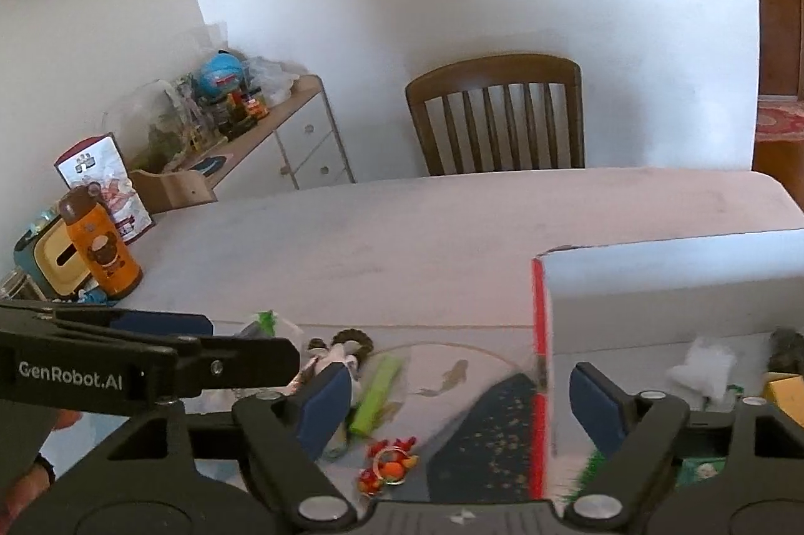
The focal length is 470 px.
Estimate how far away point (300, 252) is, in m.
0.613
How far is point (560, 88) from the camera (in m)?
1.121
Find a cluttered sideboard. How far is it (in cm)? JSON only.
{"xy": [266, 125], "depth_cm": 109.7}
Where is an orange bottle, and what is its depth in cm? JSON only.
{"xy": [101, 249], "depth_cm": 57.6}
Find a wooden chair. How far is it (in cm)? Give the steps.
Location: (497, 118)
Edge pixels: (410, 117), (582, 109)
Apparent size = sqrt((582 - 410)**2 + (117 - 109)**2) = 172 px
Physical size ~ 44.6 cm
Depth = focal length * physical size / apparent size = 470 * 44.6 / 172 = 121.9 cm
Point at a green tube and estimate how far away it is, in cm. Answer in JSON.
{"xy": [376, 396], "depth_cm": 38.2}
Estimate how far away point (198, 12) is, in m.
1.161
